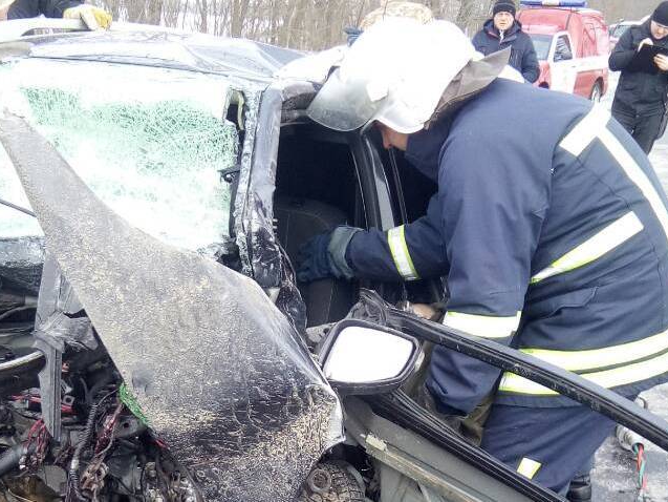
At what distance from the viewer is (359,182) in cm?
225

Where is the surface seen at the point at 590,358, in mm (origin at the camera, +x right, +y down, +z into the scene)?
(699, 292, 1750)

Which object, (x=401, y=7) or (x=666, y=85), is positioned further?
(x=666, y=85)

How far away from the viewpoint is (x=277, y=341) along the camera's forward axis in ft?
4.05

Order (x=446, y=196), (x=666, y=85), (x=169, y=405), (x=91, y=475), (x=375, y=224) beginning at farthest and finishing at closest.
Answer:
1. (x=666, y=85)
2. (x=375, y=224)
3. (x=446, y=196)
4. (x=91, y=475)
5. (x=169, y=405)

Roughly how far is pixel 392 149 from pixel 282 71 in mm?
517

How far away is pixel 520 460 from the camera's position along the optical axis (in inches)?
71.5

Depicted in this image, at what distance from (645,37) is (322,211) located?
4.65m

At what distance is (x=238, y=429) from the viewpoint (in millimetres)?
1214

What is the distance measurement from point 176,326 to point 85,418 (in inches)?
22.2

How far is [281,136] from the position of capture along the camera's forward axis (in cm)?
234

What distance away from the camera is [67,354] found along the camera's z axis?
1.40 meters

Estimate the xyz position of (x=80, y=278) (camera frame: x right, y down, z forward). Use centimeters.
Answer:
(-45, 5, 114)

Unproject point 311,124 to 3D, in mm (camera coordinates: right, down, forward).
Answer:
(-76, -439, 2237)

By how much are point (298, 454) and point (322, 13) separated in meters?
9.90

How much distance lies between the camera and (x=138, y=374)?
1140 mm

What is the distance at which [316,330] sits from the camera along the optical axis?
5.32ft

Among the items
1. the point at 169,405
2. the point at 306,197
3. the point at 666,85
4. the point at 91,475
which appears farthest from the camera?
the point at 666,85

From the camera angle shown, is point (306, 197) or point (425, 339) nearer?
point (425, 339)

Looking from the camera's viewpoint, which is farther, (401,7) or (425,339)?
(401,7)

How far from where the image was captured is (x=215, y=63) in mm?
2059

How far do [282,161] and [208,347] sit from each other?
142 cm

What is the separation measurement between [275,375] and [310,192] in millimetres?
1525
